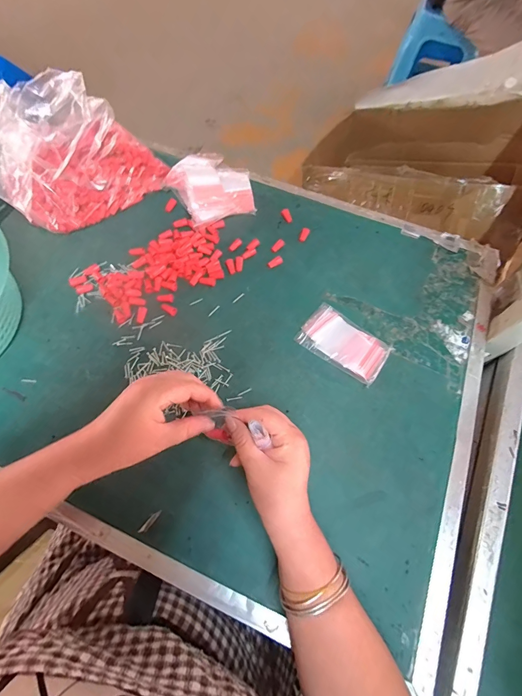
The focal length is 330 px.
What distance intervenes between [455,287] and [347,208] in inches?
8.77

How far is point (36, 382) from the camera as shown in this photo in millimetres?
439

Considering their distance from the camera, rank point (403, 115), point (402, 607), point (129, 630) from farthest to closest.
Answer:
1. point (403, 115)
2. point (402, 607)
3. point (129, 630)

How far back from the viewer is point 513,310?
0.431 m

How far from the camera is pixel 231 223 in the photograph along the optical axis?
1.818 feet

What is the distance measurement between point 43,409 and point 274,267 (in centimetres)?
36.9

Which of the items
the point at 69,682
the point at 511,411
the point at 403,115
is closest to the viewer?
the point at 69,682

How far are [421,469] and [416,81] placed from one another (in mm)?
1226

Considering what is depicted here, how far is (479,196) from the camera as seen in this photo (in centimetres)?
85.8

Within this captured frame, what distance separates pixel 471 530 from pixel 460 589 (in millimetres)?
61

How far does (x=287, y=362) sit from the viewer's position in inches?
17.70

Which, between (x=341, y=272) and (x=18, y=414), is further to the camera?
(x=341, y=272)

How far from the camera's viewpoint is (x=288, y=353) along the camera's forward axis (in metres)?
0.455

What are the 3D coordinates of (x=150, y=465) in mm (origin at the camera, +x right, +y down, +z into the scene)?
(-130, 138, 392)

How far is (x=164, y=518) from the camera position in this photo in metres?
0.370

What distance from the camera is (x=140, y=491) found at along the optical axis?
38.1 centimetres

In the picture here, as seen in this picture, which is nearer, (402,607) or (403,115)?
(402,607)

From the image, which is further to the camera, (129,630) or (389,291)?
(389,291)

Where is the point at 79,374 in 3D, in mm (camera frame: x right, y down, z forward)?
(-236, 35, 436)

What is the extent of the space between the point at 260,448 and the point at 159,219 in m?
0.432

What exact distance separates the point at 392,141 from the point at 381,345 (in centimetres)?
108.5

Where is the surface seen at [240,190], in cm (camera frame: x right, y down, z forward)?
(-3.5, -26.9, 56.9)

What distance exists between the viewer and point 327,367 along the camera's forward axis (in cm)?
44.8
